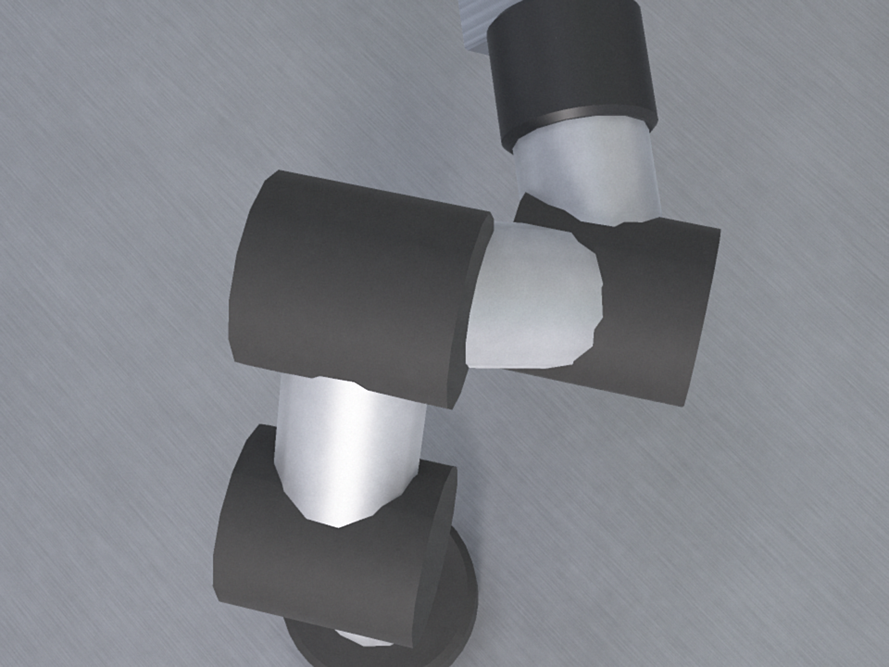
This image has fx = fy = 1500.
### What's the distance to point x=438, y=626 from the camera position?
Seen from the camera, point x=438, y=626 lies at a depth of 0.742 meters.

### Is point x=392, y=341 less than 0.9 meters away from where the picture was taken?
Yes.

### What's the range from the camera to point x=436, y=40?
The depth of point x=436, y=40 is 0.886 meters.

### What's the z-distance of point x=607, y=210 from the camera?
The z-distance from the camera to point x=607, y=210 is 0.600 meters.

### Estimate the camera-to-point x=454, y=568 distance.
Point x=454, y=568 sits 0.751 meters from the camera.

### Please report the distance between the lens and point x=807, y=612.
Point x=807, y=612 sits 0.767 meters from the camera.

